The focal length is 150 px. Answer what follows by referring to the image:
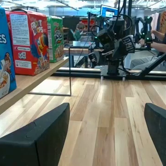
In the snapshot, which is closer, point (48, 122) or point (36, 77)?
point (48, 122)

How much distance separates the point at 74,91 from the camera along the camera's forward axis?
0.61 m

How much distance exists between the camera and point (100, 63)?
1.760 feet

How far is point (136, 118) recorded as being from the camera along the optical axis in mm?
419

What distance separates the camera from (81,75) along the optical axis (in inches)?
30.73

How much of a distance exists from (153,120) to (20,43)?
0.28 m

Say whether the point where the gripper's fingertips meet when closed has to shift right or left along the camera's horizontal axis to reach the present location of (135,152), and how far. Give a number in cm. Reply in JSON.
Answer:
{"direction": "right", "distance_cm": 9.1}

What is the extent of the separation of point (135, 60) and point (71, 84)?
1.86m

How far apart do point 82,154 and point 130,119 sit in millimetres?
178

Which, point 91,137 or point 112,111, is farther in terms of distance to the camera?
point 112,111

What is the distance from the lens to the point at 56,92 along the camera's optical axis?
0.60 meters

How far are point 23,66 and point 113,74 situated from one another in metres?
0.50

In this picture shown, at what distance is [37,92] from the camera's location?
0.61 m

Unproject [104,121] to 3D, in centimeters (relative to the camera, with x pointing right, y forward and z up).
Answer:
(6.0, 41.1, -10.7)

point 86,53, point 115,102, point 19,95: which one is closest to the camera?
point 19,95

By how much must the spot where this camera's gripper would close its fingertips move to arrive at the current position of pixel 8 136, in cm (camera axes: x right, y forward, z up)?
(-4.9, -4.6, -0.2)

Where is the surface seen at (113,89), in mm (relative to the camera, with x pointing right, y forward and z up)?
(127, 619, -28)

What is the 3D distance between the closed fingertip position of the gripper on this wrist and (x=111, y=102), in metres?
0.42

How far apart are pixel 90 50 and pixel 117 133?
150.3 centimetres

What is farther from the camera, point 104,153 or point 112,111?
point 112,111

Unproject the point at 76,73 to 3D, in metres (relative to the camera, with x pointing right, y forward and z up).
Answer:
(-0.030, 0.782, 0.049)

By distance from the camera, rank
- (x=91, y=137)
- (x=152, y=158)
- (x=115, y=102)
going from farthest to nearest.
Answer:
(x=115, y=102) > (x=91, y=137) > (x=152, y=158)

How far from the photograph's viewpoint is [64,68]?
2.881 feet

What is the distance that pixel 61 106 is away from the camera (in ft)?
0.32

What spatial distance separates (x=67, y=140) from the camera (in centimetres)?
34.6

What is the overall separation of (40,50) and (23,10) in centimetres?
8.1

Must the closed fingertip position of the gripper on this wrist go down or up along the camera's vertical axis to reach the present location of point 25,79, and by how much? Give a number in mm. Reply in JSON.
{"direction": "up", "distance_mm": 27}
